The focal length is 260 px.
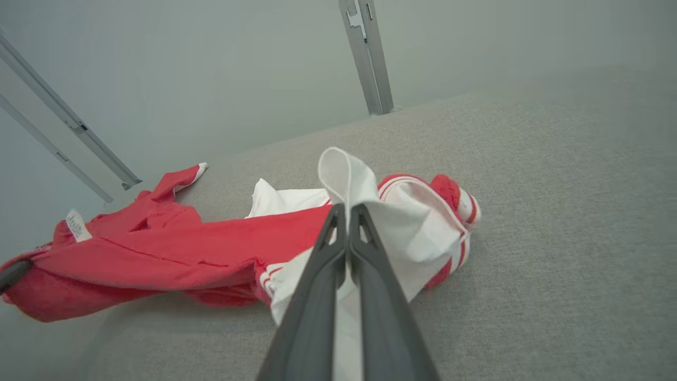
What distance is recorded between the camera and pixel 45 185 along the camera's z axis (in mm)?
768

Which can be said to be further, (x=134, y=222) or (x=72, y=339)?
(x=134, y=222)

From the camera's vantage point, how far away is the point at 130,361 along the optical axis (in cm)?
24.7

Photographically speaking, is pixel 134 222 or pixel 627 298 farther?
pixel 134 222

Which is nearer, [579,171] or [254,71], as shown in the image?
[579,171]

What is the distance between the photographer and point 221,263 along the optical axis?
20.0 cm

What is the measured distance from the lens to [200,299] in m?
0.243

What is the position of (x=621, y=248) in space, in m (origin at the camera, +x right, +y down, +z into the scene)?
(0.202, 0.042, 0.177)

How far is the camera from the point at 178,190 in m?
0.465

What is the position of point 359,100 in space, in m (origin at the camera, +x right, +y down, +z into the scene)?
(0.062, -0.255, 0.744)

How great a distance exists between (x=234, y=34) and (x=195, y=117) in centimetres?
31.2

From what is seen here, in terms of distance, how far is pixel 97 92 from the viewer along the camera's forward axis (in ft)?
2.669

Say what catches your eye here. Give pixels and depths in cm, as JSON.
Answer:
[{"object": "garment", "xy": [174, 249], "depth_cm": 21.3}]

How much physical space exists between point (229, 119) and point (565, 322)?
0.887 metres

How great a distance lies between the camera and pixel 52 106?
2.747ft

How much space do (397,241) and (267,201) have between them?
226mm

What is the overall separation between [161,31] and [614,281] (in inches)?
37.97

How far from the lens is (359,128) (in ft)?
1.440
